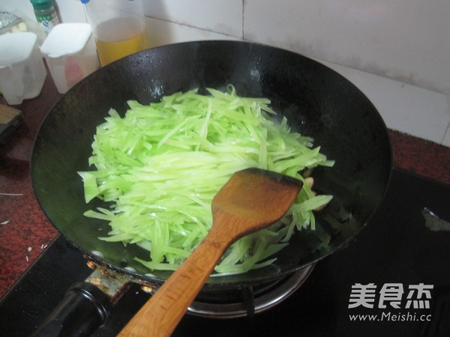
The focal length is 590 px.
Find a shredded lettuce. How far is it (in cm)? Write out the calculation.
Location: (191, 171)
Edges: (83, 180), (333, 162)
Apparent span = sqrt((333 - 83)**2 + (180 - 162)**2) = 251 px
True span ~ 24.1 cm
Depth = focal length * true span / apparent span = 590 * 24.1 / 251 = 56.6 cm
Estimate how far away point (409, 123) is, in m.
0.639
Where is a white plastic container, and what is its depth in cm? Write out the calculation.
Location: (70, 54)
Edges: (64, 93), (73, 23)
Apparent span = sqrt((73 - 64)**2 + (93 - 23)**2) = 71 px
True span ~ 8.5 cm
Depth = focal length * true span / apparent span = 590 * 8.5 / 71 = 70.6 cm
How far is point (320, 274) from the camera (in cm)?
53.8
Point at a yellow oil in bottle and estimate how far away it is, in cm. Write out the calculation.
Location: (120, 39)
Edges: (97, 46), (146, 31)
Apparent span = sqrt((146 - 97)**2 + (46 - 31)**2) = 51 px
True span ~ 6.2 cm
Depth = focal length * true span / apparent span = 590 * 6.2 / 51 = 71.7 cm
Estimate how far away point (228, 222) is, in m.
0.473
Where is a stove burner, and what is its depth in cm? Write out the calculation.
Location: (250, 299)
Edges: (189, 314), (313, 267)
Apparent span = sqrt((313 - 189)**2 + (314 - 267)**2) = 133 px
True span ~ 11.6 cm
Depth = focal length * true span / apparent span = 590 * 11.6 / 133 = 51.5 cm
